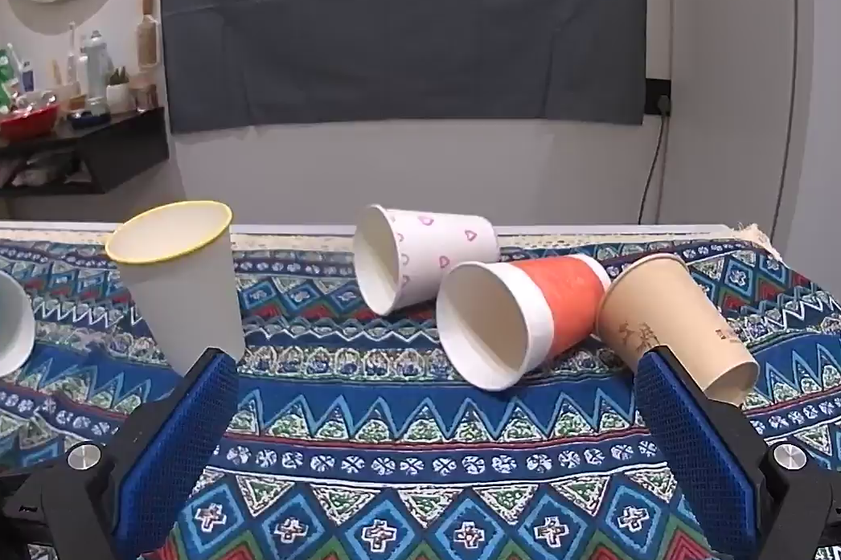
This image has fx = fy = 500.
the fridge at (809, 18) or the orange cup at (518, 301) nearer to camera Pretty sure it's the orange cup.
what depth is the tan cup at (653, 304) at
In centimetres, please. About 24.0cm.
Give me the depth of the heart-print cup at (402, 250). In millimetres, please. Roughly 312mm from the viewpoint.
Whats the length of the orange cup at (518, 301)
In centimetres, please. 9.3cm.
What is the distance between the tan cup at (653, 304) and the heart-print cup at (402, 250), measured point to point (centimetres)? Approximately 15.5cm.
